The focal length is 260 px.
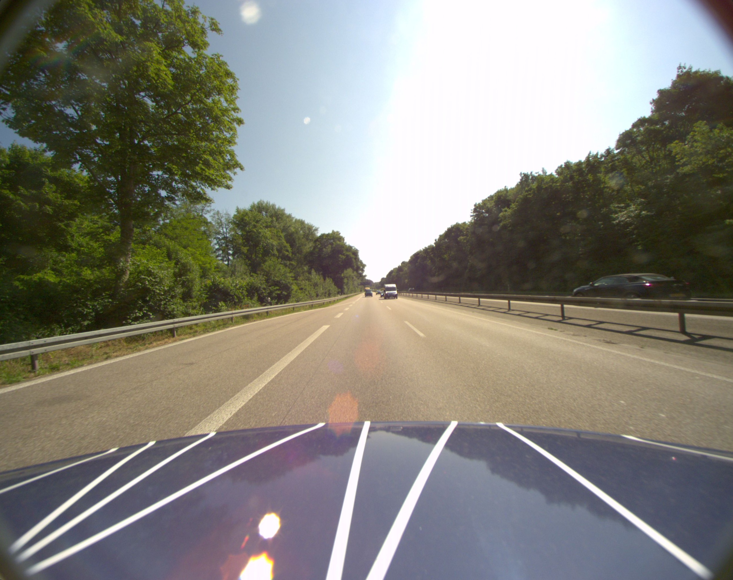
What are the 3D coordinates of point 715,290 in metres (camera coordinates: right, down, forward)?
(11.30, -0.08, 8.37)

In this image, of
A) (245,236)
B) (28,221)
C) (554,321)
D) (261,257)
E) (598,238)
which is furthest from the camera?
(261,257)

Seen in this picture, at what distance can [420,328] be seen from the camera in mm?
11007

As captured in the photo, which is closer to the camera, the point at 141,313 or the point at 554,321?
the point at 141,313

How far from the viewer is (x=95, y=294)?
902 centimetres

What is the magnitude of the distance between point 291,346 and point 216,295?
388 inches

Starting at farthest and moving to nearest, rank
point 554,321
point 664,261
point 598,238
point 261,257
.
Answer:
point 261,257 > point 598,238 > point 664,261 > point 554,321

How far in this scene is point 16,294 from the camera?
286 inches

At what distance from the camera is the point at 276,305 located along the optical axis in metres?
22.2

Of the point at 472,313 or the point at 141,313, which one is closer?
the point at 141,313

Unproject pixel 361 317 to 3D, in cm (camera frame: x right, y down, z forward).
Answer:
(-42, 150, 1590)

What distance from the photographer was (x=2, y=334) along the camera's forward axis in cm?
616

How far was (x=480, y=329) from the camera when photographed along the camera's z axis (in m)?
9.94

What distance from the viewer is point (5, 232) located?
1455 centimetres

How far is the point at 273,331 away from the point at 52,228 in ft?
57.2

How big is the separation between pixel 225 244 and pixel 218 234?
125 inches

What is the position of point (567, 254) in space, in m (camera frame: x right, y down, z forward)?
(23.08, -4.44, 29.76)

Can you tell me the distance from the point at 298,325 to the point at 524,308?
500 inches

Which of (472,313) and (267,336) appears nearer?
(267,336)

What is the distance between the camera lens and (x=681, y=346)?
6.09 m

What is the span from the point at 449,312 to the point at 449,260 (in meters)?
64.4

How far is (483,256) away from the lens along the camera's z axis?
49232mm

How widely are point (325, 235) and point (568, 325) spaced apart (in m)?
59.9
